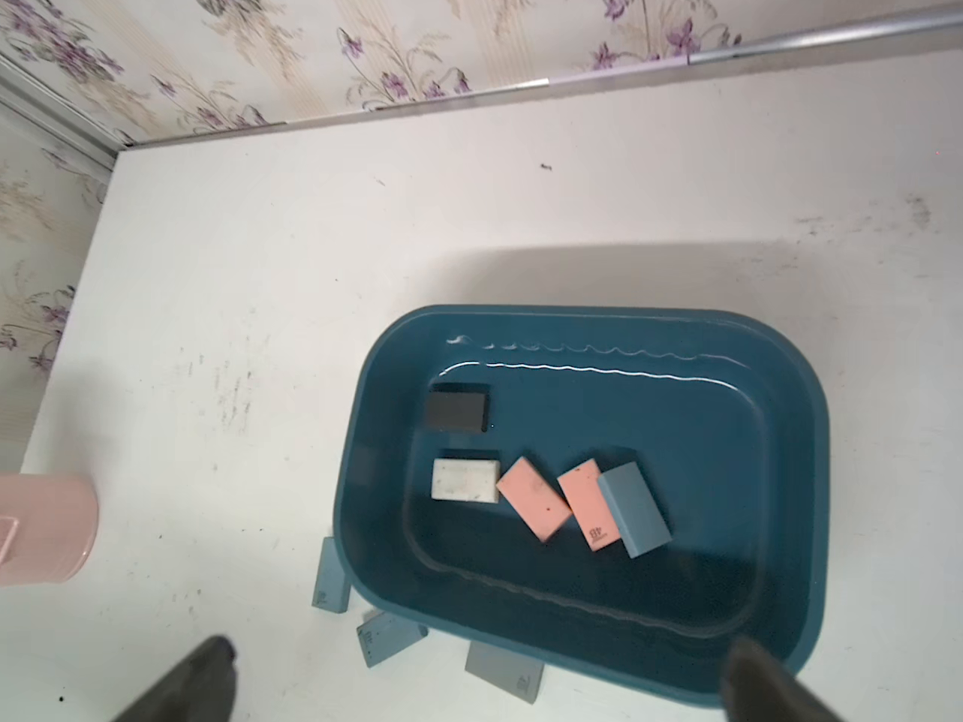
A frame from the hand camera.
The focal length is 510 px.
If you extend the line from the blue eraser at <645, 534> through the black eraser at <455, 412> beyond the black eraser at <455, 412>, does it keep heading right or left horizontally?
Left
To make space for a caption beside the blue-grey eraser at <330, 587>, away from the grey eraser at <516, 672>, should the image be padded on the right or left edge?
Left
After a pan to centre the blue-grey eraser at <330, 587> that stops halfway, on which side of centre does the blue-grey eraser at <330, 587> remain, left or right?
Left
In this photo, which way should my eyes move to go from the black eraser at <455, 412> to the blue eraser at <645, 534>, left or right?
Right
